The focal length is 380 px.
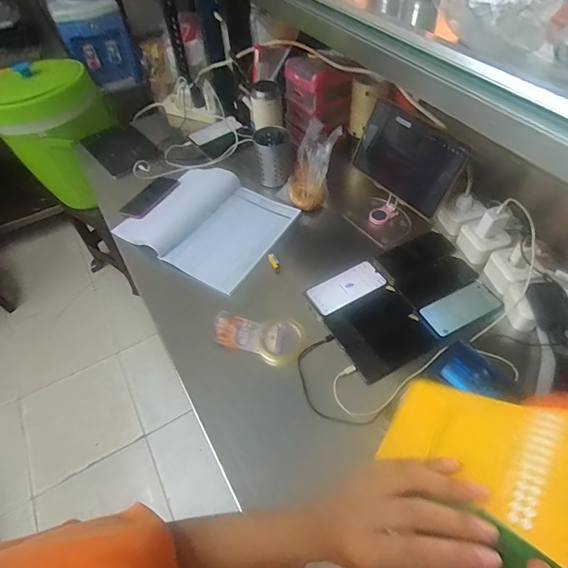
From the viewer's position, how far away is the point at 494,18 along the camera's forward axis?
1.697 feet

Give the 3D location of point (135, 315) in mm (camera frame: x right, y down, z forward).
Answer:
(-612, 130, 1583)

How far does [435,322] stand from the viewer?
0.735 meters

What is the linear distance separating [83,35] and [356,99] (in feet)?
4.136

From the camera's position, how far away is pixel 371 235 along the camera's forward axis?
0.919m

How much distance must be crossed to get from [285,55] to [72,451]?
57.83 inches

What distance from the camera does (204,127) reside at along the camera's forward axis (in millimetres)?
1216

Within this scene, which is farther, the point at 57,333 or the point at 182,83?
the point at 57,333

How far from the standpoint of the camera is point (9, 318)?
1.565 meters

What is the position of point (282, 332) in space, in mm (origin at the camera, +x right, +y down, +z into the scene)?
(-3, 93, 739)

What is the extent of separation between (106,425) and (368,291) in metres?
1.115

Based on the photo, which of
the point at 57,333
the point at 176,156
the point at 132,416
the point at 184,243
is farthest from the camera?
the point at 57,333

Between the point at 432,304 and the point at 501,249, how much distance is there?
7.33 inches

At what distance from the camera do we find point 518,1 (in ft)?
1.627

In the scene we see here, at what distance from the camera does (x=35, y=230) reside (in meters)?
1.706

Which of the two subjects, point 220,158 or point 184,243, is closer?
point 184,243

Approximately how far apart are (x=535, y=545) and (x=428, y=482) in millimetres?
65

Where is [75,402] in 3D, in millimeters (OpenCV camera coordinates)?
(-759, 430, 1395)

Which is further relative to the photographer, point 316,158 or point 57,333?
point 57,333

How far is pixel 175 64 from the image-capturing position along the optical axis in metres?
1.589

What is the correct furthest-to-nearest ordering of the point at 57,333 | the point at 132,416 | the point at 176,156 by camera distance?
the point at 57,333 → the point at 132,416 → the point at 176,156

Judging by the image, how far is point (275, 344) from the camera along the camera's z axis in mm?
729

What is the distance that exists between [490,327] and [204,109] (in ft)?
3.502
